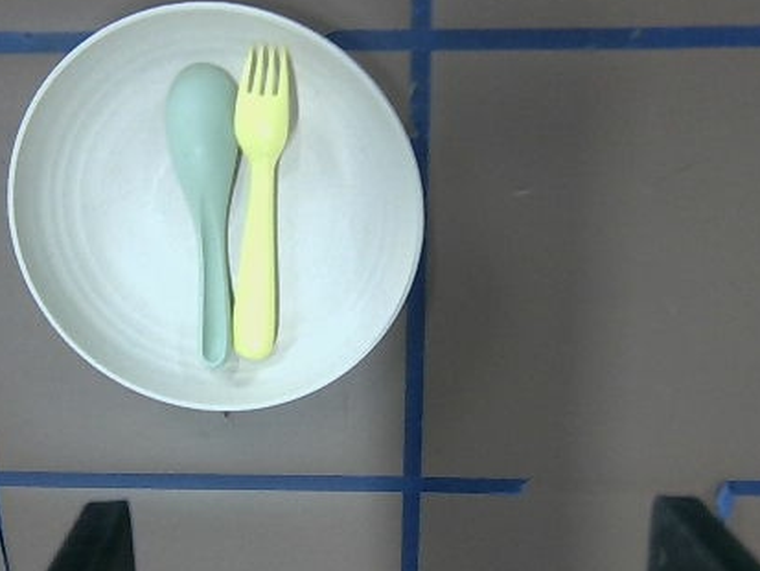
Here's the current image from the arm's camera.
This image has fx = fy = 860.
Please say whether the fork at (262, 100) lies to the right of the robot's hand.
No.

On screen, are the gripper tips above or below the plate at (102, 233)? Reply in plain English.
The gripper tips appear below the plate at (102, 233) in the photo.

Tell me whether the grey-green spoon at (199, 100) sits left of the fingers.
Yes.

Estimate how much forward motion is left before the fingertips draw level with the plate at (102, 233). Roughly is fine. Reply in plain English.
28cm from the fingertips.

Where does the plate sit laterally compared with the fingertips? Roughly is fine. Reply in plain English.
I'd say 13cm left.

